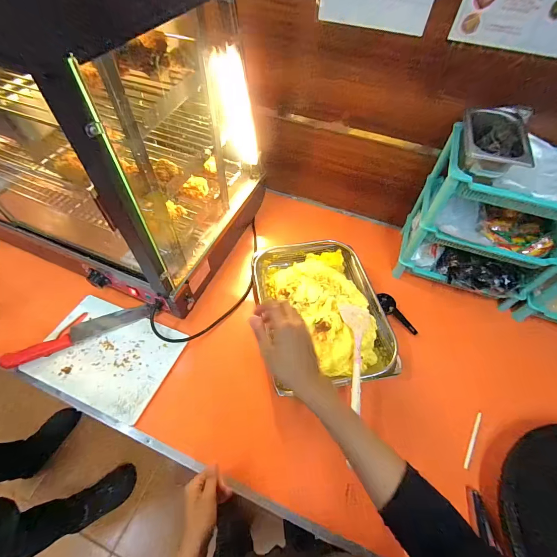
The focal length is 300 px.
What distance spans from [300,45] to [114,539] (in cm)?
177.1

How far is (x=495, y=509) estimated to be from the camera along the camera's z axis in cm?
51.5

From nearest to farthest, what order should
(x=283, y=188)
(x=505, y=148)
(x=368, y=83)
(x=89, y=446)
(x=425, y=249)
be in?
1. (x=505, y=148)
2. (x=368, y=83)
3. (x=425, y=249)
4. (x=283, y=188)
5. (x=89, y=446)

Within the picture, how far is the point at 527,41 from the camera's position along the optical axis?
1.731 ft

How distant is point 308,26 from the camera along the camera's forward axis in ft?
2.219

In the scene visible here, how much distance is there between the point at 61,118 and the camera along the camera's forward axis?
0.330 m

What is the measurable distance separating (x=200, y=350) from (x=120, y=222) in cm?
34.0

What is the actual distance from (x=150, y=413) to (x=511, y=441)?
71.7 cm

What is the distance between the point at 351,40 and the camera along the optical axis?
65.4 cm

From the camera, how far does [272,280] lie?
783 millimetres

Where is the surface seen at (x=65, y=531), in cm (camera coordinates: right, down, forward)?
(-75.2, 89.4, 104.4)

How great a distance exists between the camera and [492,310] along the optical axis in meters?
0.791

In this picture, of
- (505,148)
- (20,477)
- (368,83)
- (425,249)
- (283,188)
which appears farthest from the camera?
(20,477)

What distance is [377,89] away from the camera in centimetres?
71.0

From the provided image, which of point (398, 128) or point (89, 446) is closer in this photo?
point (398, 128)

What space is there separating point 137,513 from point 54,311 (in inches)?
38.37

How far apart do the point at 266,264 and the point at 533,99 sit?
25.47 inches

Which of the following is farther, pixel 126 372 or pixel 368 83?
pixel 368 83

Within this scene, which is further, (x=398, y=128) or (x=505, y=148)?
(x=398, y=128)

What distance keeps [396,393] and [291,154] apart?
75.2 centimetres

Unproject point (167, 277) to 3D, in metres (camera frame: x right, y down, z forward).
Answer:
(-0.218, -0.002, 0.579)

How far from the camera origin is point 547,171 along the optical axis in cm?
60.0

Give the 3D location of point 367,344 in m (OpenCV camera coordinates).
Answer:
(0.198, 0.146, 0.657)
